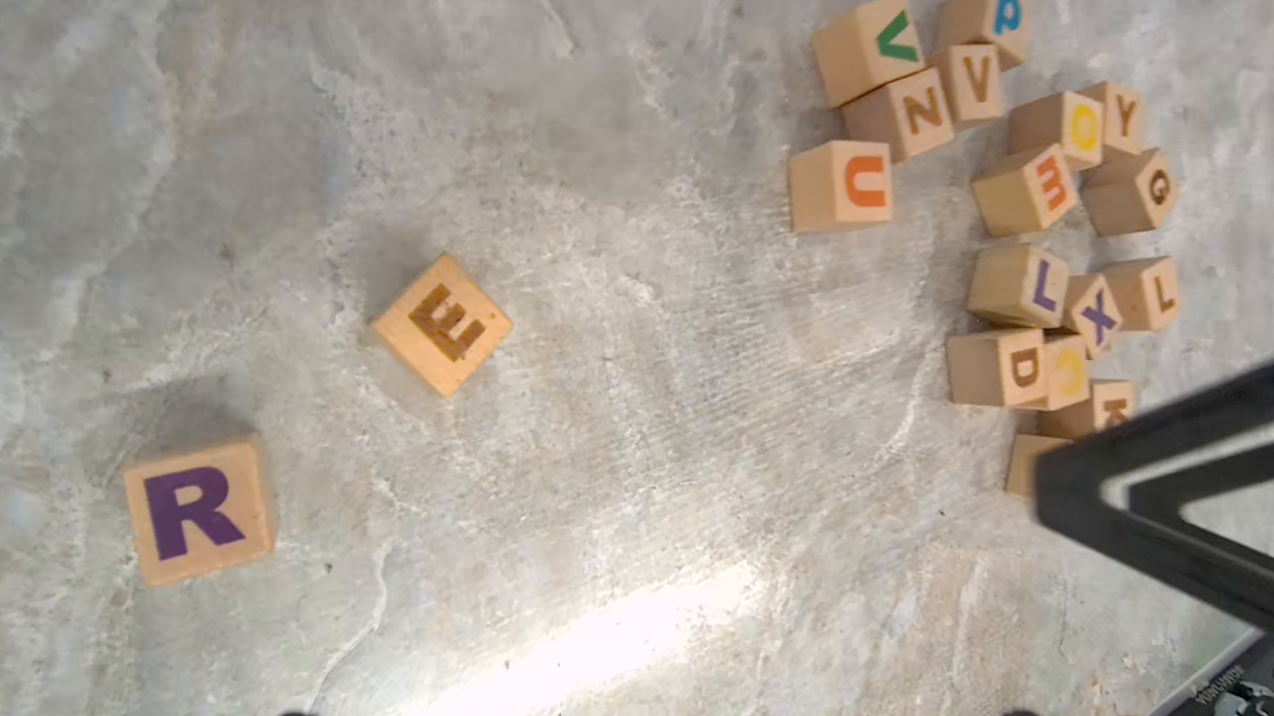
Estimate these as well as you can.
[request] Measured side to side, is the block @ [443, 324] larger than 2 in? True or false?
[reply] False
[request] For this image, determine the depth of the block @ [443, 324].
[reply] Roughly 8.1 in.
